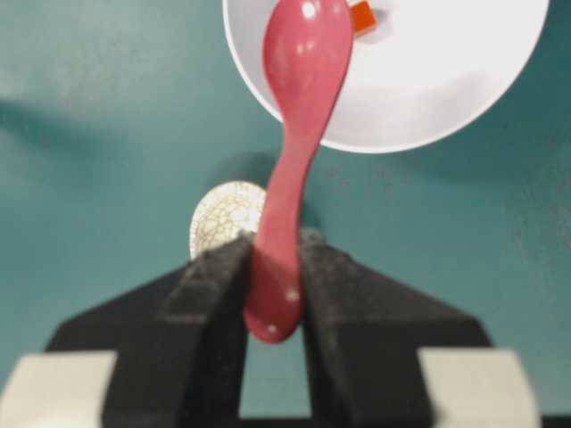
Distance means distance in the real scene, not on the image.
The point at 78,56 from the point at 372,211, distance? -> 8.7 inches
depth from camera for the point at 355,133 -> 11.8 inches
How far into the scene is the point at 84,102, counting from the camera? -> 15.3 inches
